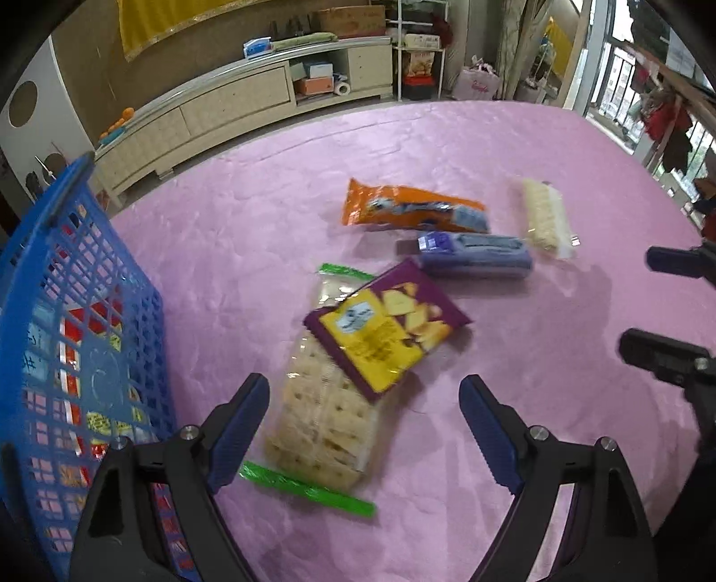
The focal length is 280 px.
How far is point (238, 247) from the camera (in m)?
0.198
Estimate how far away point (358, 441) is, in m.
0.116
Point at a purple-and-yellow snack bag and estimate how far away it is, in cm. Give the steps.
Position in the image: (387, 323)
Edges: (359, 288), (419, 361)
Span in the image = sqrt((419 - 359)**2 + (361 - 288)**2) = 94 px
Physical span ~ 5.0 cm
Depth = focal length * physical span / span in the image = 280 * 5.0 / 94 = 14.9 cm
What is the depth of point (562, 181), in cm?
23.5
